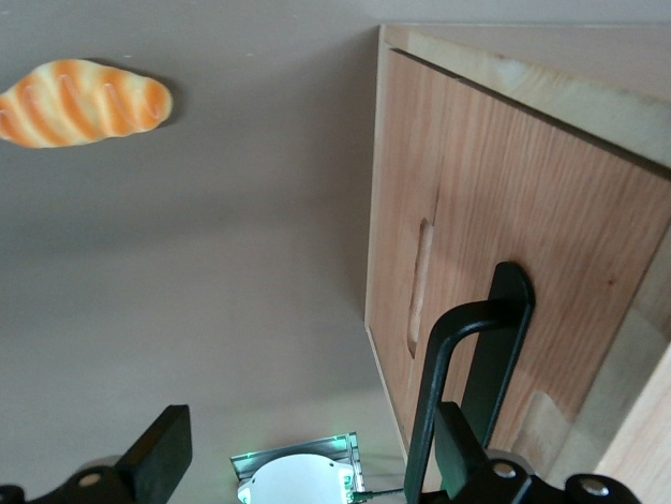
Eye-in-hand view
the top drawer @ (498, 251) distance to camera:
19.1 centimetres
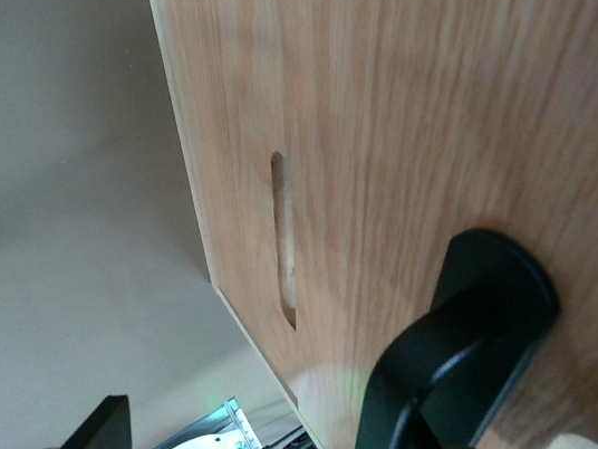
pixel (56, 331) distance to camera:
36.1 centimetres
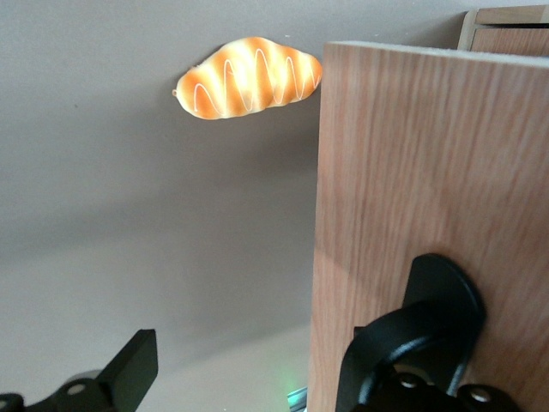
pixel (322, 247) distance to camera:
19.9 centimetres
